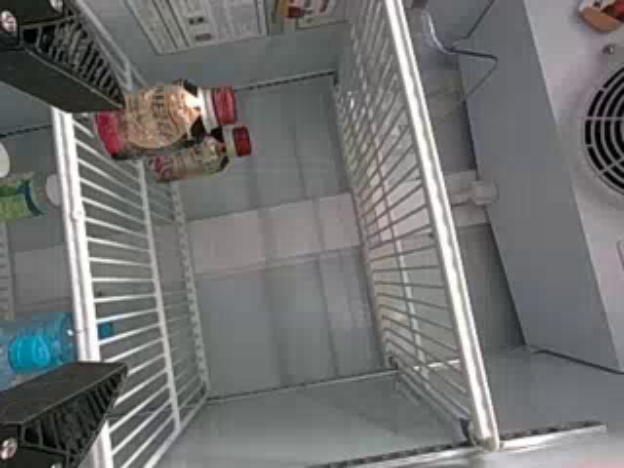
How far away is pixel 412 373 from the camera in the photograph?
58.2cm

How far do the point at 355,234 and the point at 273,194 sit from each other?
0.143 metres

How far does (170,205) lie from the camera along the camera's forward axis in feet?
2.117

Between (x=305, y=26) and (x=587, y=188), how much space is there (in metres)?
0.376

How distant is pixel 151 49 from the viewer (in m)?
0.517

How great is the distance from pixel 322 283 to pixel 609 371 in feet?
1.183

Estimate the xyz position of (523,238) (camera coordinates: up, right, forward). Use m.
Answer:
(-0.006, 0.280, 0.585)

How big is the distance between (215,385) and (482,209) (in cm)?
48.5

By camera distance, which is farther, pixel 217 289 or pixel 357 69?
pixel 217 289

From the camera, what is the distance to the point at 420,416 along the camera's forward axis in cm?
43.8

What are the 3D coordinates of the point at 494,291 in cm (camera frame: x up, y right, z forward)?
(-8.8, 27.7, 67.0)

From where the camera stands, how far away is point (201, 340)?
0.629 metres

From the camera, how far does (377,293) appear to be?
0.640 metres

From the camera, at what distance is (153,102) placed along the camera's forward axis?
36.8 centimetres

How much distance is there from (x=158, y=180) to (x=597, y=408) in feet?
1.692

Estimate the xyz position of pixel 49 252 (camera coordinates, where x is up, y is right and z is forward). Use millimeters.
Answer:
(-29, -412, 632)

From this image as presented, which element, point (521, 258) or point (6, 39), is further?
point (521, 258)

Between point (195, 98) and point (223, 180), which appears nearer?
point (195, 98)

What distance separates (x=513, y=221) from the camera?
0.600 metres

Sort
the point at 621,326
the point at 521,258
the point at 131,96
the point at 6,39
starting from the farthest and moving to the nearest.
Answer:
the point at 521,258, the point at 621,326, the point at 131,96, the point at 6,39

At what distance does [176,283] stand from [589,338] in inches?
21.06

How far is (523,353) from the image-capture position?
23.75 inches

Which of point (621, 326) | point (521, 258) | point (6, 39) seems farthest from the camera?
point (521, 258)
